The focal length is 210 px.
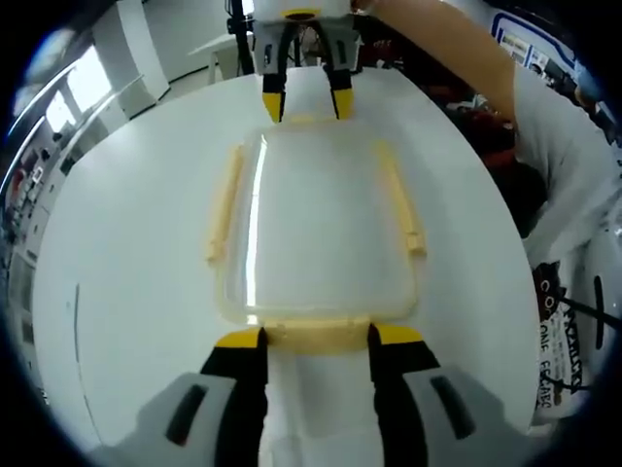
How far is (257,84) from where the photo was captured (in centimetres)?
28.7

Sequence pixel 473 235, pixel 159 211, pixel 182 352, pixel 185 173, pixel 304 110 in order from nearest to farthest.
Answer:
pixel 182 352 < pixel 473 235 < pixel 159 211 < pixel 185 173 < pixel 304 110

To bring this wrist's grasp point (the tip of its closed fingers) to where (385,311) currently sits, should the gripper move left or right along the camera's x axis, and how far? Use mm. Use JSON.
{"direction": "right", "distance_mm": 47}

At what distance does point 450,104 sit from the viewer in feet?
1.96

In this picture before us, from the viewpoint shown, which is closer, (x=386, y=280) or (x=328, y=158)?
(x=386, y=280)

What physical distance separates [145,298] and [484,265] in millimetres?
291

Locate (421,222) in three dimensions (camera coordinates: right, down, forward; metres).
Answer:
(0.084, -0.008, 0.149)

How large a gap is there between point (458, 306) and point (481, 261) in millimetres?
48

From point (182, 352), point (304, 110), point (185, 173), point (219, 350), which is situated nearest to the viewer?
point (219, 350)

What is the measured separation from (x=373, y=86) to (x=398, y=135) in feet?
0.49

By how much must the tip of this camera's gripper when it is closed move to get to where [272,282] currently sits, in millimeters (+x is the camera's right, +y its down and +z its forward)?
(-26, -17, 7)

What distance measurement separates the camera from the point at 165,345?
0.11 m

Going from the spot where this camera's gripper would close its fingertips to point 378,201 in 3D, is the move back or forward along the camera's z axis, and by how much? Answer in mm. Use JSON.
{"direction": "forward", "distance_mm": 34}

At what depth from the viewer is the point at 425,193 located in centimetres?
16.1

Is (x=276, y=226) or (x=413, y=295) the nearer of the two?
(x=413, y=295)

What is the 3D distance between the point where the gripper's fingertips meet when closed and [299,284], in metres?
0.02

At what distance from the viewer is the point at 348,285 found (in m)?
0.13

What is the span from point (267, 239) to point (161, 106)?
48.6 cm

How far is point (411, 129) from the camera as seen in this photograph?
20.6 centimetres

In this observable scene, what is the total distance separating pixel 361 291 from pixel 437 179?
0.436 ft

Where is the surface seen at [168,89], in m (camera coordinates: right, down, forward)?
(-2.784, -2.702, 2.360)

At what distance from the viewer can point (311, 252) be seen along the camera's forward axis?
141 mm

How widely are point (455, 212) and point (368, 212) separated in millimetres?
83

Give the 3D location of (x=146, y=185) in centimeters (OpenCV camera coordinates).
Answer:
(-21.2, -5.9, 18.5)

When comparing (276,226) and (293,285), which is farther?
(276,226)

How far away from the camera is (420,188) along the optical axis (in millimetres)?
164

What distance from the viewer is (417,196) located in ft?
0.53
